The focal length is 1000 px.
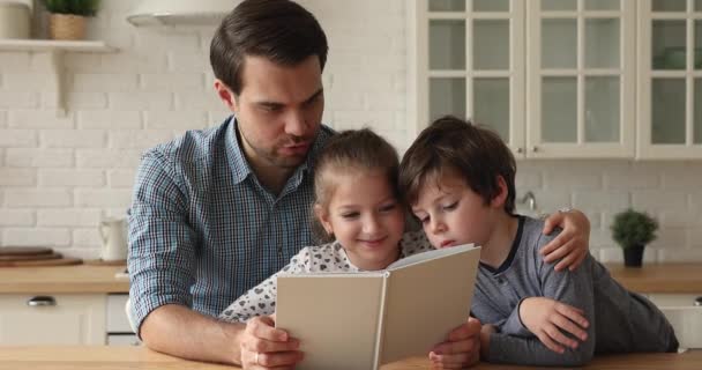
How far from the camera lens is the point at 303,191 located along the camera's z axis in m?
2.41

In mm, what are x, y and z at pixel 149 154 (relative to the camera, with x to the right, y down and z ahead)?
(-468, -71, 2311)

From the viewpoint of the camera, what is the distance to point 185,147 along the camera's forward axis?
2352 millimetres

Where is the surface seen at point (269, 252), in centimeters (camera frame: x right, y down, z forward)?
(-20, 16, 240)

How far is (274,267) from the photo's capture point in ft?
7.89

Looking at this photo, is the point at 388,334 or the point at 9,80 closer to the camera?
the point at 388,334

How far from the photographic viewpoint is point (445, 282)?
1.66m

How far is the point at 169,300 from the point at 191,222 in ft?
1.01

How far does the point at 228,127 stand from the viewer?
246 cm

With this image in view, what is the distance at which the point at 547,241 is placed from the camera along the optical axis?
73.3 inches

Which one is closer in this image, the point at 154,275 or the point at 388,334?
the point at 388,334

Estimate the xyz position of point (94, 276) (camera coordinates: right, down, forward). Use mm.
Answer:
(-959, 343, 3715)

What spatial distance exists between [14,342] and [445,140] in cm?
230

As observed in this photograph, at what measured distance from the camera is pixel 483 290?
197 cm

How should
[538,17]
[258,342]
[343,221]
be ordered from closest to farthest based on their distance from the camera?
1. [258,342]
2. [343,221]
3. [538,17]

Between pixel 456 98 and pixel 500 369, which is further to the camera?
pixel 456 98

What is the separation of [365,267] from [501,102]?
6.45ft

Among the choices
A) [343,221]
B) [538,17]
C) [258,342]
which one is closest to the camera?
[258,342]

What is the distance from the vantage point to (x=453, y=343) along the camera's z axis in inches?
69.3

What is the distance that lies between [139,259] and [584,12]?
95.2 inches

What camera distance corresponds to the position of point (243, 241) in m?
2.37

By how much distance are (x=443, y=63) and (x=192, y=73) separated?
1080 millimetres

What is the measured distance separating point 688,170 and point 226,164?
260 centimetres
